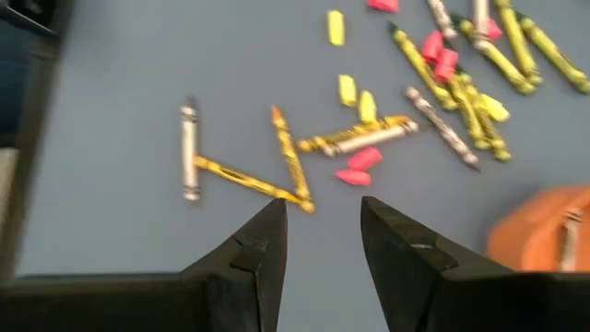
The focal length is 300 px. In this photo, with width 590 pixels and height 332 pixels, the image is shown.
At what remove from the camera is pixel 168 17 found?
261mm

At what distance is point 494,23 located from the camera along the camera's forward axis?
9.63 inches

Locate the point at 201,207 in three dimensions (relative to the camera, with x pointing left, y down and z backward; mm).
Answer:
(79, 34, -254)

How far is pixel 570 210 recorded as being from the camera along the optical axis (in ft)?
0.630

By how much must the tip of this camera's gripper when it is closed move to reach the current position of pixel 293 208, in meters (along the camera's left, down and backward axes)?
(0.012, 0.017, -0.143)

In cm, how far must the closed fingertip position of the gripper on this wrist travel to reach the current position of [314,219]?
14.4

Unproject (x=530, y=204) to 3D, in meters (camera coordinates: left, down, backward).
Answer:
(-0.180, 0.029, -0.229)

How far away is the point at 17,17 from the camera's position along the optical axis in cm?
22.6

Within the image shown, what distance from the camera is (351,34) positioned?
0.839 feet

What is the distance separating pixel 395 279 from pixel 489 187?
219 mm

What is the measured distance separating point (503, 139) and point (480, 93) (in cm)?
4.3

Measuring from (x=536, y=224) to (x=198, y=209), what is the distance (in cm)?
24.9

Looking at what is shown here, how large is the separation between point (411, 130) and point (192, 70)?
0.192 m

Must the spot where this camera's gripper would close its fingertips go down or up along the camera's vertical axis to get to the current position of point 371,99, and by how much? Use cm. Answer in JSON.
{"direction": "up", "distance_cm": 7.4}

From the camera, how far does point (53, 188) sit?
0.848 ft

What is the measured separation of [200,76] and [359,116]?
0.461 feet

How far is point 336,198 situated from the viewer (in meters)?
0.251

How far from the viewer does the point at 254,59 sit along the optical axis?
0.844 feet

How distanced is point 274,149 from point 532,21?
9.58 inches

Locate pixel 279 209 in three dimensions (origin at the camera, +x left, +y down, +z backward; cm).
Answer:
(0.5, 1.4, -9.4)

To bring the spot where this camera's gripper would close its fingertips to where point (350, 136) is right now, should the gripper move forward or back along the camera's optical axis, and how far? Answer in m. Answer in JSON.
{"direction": "forward", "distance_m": 0.139}

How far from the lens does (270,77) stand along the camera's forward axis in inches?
10.09
